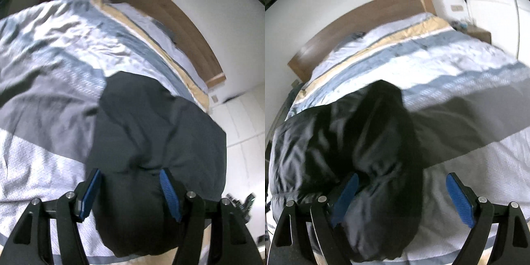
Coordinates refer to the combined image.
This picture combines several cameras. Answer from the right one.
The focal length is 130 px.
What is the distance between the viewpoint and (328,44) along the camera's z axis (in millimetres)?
1018

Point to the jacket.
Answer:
(350, 138)

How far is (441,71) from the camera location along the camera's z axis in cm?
37.8

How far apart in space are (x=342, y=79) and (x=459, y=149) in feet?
2.624

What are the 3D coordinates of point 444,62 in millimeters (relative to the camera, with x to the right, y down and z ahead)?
(177, -273, 409)

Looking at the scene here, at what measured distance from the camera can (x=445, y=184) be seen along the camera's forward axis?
20.6cm

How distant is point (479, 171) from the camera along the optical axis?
18.9 centimetres

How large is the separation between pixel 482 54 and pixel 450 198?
56.8cm

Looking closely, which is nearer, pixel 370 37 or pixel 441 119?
pixel 441 119

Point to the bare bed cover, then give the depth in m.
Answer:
(501,163), 0.175 m

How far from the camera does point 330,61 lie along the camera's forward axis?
0.982 meters

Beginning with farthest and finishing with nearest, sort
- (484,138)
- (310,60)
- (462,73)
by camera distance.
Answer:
1. (310,60)
2. (462,73)
3. (484,138)

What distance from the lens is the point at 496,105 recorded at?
23.8 centimetres

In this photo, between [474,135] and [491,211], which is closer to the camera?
[491,211]

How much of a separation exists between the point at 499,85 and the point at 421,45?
0.524 metres

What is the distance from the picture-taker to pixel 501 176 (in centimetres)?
16.3

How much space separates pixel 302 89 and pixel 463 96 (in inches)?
61.37

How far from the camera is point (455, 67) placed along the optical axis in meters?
0.369

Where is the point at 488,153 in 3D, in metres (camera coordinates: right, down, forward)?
(0.178, 0.038, 0.198)
